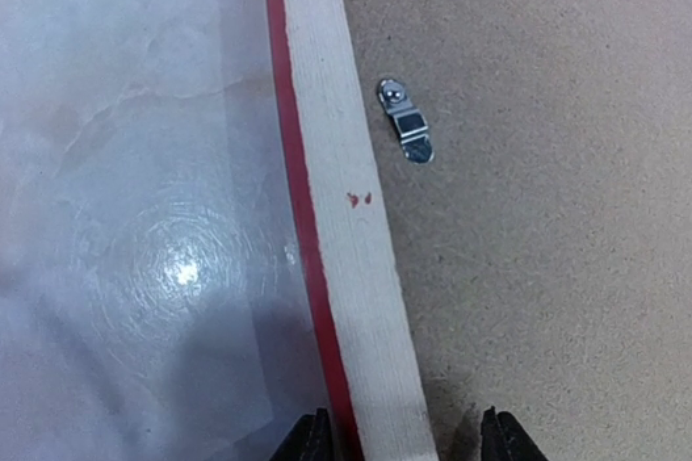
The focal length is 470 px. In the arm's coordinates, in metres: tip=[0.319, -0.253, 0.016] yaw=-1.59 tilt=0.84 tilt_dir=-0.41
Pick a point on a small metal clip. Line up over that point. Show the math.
Small metal clip: pixel (409, 121)
Where the gripper would land: (405, 434)
Offset right in the picture ≈ 0.005 m
Offset up in the picture ≈ 0.076 m
Picture right, in the arm's axes = (cos(yaw), sin(yaw)) = (cos(-1.59), sin(-1.59)) = (-0.019, -1.000)
Picture up, in the arm's axes = (-sin(yaw), cos(yaw)) = (1.000, -0.019)
Move = offset right × picture right + offset up × picture up = 0.005 × (-0.019, -1.000) + 0.076 × (1.000, -0.019) = (0.076, -0.006) m
New position = tip + move = (0.319, -0.253) + (0.076, -0.006) = (0.395, -0.259) m
Distance to move = √(0.076² + (-0.006)²) = 0.076 m
Already lined up (within 0.02 m)? 0.076 ≥ 0.02, so no
